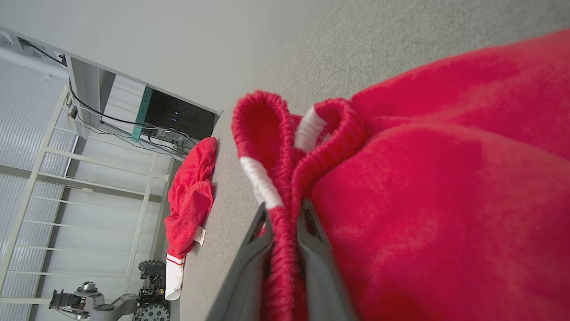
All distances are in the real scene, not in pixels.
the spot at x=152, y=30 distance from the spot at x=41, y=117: 217 cm
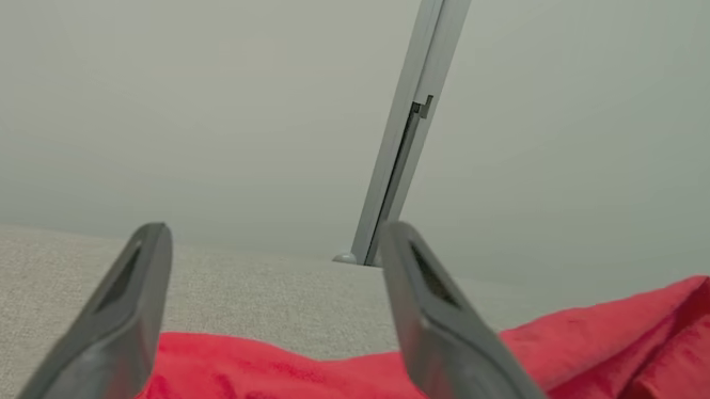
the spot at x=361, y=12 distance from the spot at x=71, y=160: 43 cm
